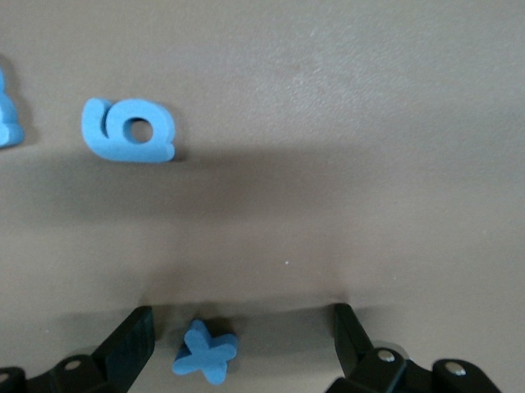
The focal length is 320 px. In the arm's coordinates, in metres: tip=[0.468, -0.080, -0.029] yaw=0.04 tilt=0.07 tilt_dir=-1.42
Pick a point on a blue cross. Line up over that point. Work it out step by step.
Blue cross: pixel (206, 350)
Going straight down, the gripper lands at: (243, 313)
Error right in the image ≈ -0.015 m
Error up in the image ≈ 0.000 m
Image right, in the arm's axes = (cos(yaw), sin(yaw)) = (cos(0.04), sin(0.04)) = (0.999, 0.040)
Image up, in the arm's axes = (-sin(yaw), cos(yaw)) = (-0.040, 0.999)
Move = error right * image right + error up * image up = -0.015 * (0.999, 0.040) + 0.000 * (-0.040, 0.999) = (-0.015, -0.001) m
New position = tip + move = (0.468, -0.080) + (-0.015, -0.001) = (0.453, -0.081) m
Distance to move = sqrt((-0.015)^2 + (-0.001)^2) = 0.015 m
Lined up already (within 0.02 m)? 0.015 < 0.02, so yes
